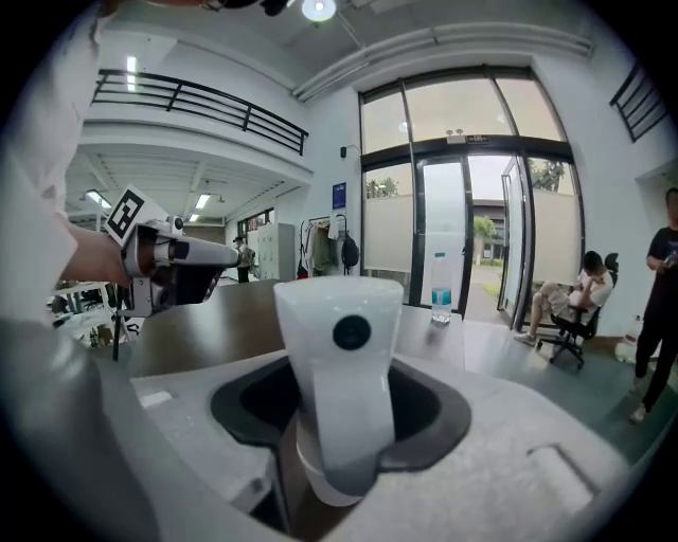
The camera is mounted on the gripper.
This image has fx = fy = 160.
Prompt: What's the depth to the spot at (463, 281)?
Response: 1900 millimetres

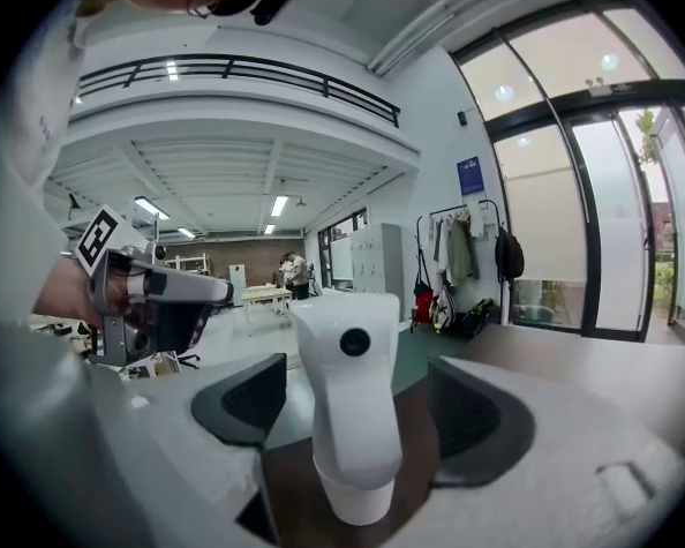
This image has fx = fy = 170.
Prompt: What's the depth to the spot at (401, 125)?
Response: 2254 millimetres

